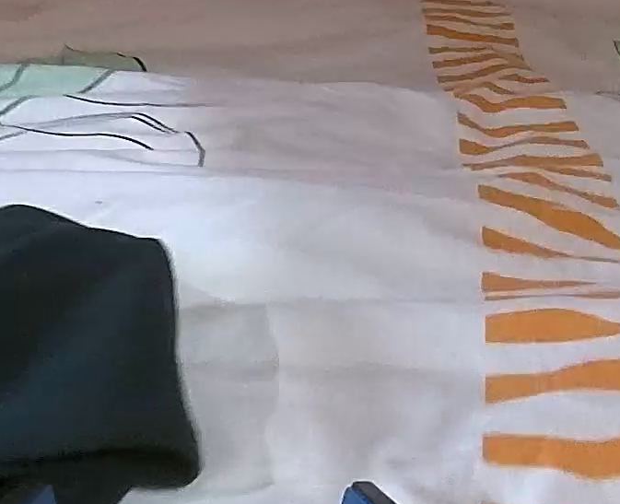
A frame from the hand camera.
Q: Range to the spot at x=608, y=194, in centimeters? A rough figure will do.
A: 40
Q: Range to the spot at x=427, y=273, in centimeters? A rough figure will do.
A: 31
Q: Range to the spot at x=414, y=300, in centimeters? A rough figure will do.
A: 29
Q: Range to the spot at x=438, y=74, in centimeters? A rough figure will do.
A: 59
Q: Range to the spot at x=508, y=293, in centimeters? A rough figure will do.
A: 29
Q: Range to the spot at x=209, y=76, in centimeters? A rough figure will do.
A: 55
